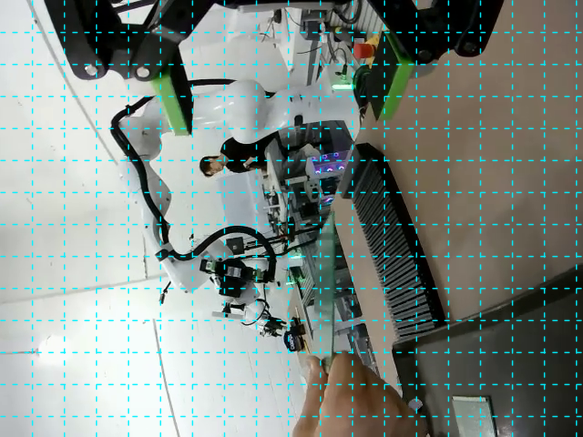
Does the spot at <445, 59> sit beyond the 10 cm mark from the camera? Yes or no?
Yes.
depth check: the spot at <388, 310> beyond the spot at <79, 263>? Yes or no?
No.
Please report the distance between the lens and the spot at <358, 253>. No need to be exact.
Approximately 85 cm.
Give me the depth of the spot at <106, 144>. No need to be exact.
Approximately 349 cm.
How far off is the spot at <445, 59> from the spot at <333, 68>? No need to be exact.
Approximately 63 cm.
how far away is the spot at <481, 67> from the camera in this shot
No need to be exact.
Approximately 30 cm.
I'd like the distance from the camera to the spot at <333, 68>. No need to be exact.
Approximately 94 cm.
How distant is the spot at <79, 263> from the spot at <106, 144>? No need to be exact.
Approximately 187 cm.
